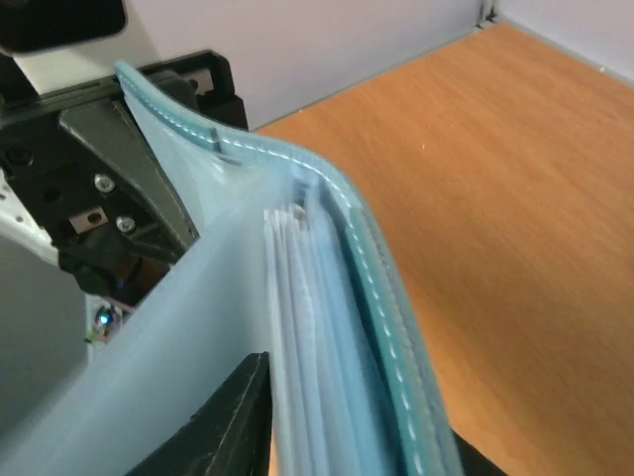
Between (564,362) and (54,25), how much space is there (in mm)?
450

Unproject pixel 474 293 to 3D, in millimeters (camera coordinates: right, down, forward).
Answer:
(177, 64, 430)

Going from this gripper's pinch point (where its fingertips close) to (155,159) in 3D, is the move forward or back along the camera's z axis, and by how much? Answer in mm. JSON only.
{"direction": "forward", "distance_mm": 34}

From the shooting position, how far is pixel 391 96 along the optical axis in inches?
26.04

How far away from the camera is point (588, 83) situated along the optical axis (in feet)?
1.934

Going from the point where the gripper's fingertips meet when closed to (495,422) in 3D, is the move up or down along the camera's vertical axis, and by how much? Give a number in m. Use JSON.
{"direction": "down", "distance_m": 0.138}

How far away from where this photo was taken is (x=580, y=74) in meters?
0.605

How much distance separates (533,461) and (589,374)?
0.328ft

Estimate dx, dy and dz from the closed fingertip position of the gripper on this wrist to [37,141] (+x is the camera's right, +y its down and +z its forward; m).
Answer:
(-0.100, -0.067, 0.042)

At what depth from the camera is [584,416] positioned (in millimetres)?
343

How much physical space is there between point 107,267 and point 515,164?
0.515 meters

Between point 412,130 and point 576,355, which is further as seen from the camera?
point 412,130

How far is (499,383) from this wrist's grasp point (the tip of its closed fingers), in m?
0.346

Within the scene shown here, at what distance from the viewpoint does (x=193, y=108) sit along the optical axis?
0.155 meters

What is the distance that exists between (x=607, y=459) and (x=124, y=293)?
0.486m

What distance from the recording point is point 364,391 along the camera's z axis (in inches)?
2.62

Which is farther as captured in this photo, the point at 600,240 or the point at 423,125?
the point at 423,125

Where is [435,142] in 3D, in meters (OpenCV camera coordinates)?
(0.180, -0.138, 0.578)

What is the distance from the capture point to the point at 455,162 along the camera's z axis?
0.548 meters

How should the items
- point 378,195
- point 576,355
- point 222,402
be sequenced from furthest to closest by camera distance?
point 378,195 > point 576,355 > point 222,402

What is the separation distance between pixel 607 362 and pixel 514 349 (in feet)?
0.264

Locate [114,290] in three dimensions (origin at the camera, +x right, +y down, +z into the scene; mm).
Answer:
(-215, 59, 417)

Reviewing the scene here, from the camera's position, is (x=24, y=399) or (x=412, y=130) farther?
(x=412, y=130)

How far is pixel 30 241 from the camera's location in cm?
37.4

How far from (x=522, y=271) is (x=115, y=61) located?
435mm

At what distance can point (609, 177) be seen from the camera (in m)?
0.484

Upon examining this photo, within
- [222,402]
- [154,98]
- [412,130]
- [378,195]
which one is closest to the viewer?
[222,402]
